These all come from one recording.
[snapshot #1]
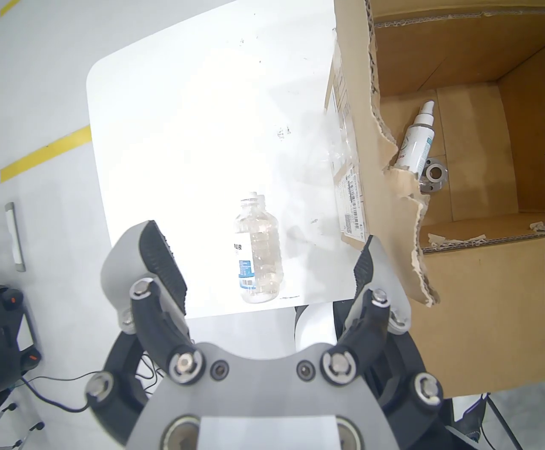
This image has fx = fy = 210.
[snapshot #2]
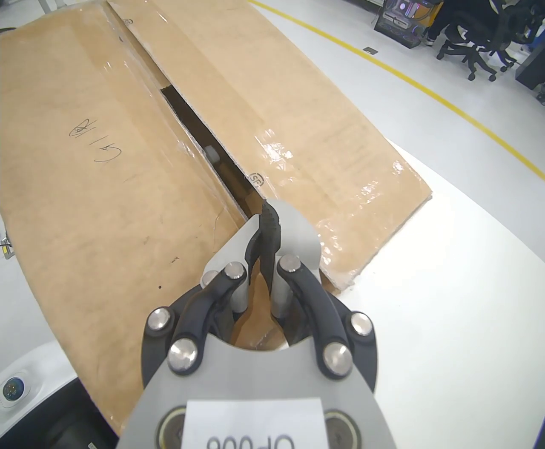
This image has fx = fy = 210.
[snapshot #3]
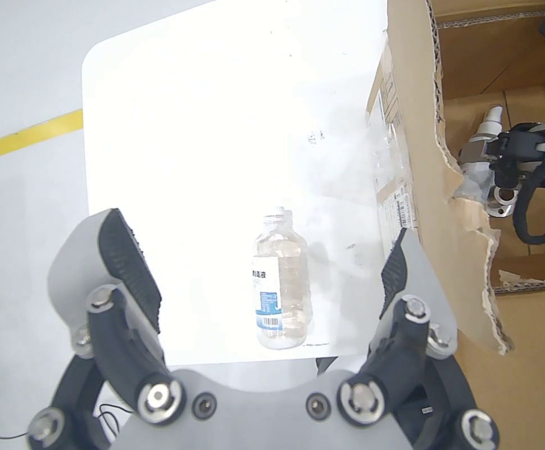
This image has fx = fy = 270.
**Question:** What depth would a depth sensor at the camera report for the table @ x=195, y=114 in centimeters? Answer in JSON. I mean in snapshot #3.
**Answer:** {"result_cm": 43.6}

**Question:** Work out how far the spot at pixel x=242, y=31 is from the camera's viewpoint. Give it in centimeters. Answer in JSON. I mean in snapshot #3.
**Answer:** {"result_cm": 42.5}

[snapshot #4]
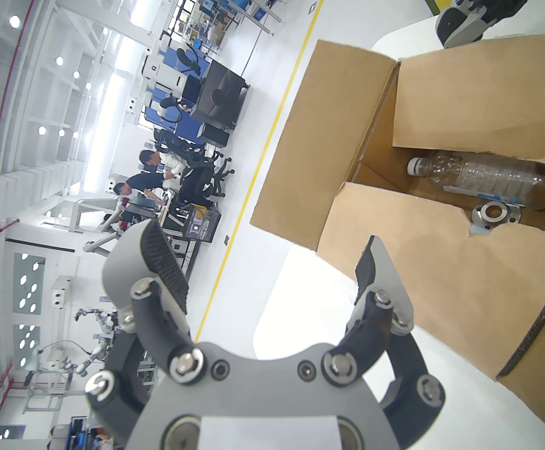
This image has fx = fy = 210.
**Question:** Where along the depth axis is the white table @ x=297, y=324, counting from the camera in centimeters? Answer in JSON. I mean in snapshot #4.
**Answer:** {"result_cm": 52.9}

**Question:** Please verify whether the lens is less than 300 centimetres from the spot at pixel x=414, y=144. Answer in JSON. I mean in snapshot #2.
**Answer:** {"result": true}

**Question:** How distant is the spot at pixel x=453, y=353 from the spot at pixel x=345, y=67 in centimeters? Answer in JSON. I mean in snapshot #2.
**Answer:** {"result_cm": 204.4}

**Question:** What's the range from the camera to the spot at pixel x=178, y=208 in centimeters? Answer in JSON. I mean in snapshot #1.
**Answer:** {"result_cm": 40.7}

